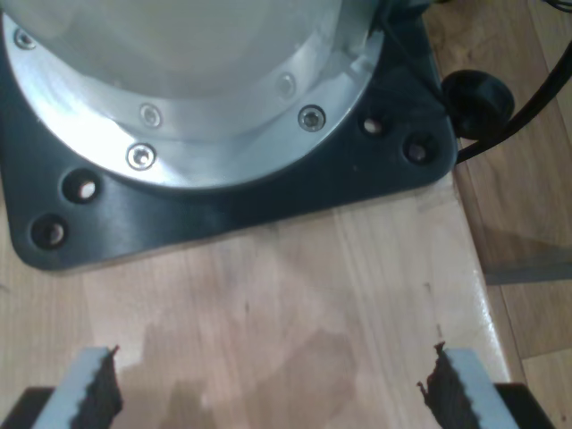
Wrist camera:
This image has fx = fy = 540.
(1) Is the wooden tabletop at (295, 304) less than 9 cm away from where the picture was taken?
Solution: No
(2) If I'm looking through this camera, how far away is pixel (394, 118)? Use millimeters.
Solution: ~180 mm
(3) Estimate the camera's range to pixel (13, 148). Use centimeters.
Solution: ~17.5 cm
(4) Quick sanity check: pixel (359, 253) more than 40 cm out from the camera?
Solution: No
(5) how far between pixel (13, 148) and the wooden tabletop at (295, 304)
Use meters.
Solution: ~0.102 m
